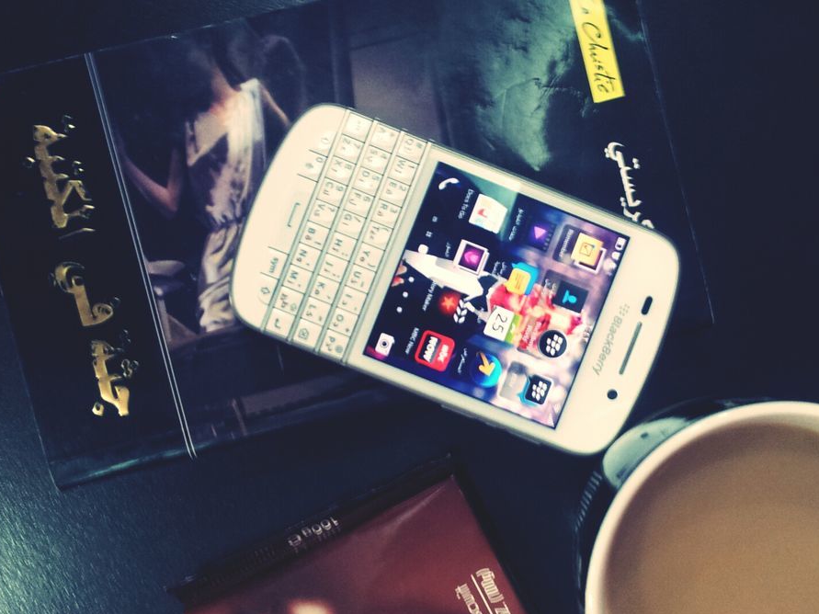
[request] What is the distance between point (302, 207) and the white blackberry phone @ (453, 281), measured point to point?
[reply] 47 mm
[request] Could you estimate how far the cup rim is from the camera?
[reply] 213 mm
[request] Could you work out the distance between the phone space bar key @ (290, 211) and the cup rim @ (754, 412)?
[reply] 140 mm
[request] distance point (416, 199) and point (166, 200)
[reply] 70 mm
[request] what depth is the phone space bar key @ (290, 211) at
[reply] 272 mm
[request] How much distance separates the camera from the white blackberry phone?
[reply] 273 mm
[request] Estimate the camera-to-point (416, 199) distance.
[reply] 275 mm
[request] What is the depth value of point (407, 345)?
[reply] 273 mm
